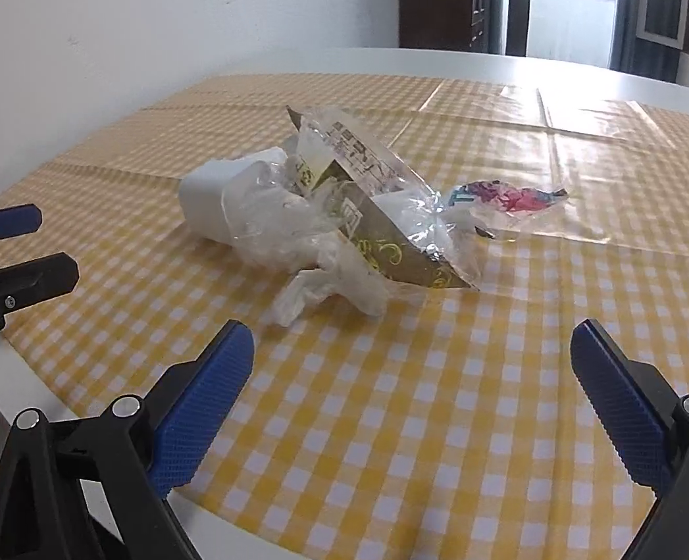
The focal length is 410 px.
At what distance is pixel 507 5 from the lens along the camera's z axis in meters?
2.543

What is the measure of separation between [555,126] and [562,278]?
13.14 inches

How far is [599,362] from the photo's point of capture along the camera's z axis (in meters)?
0.088

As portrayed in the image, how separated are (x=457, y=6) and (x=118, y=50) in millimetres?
1988

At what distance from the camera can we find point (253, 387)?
215mm

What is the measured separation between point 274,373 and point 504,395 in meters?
0.124

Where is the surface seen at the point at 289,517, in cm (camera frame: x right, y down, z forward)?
(-2.9, 10.7, 15.8)

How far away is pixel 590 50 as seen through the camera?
2569mm

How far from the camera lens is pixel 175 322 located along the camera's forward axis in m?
0.257

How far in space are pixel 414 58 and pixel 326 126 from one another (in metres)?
0.786

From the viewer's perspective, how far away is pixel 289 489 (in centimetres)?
16.9

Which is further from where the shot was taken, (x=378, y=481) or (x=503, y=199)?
(x=503, y=199)

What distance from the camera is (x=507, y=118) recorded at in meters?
0.503

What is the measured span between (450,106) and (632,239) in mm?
374

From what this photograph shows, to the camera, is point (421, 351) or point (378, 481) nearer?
point (378, 481)

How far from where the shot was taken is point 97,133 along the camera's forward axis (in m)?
0.641

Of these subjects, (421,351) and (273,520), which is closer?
(273,520)

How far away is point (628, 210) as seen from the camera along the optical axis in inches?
11.94

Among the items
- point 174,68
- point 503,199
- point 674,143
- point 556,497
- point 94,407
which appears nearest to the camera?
point 556,497

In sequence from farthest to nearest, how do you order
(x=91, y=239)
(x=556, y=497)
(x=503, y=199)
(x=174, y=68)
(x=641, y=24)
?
(x=641, y=24), (x=174, y=68), (x=91, y=239), (x=503, y=199), (x=556, y=497)

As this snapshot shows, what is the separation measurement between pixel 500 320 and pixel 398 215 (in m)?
0.092

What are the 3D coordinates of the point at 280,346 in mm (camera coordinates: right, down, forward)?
(-39, 40, 237)

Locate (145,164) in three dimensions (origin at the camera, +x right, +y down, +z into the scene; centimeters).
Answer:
(-27.2, -14.2, 48.0)
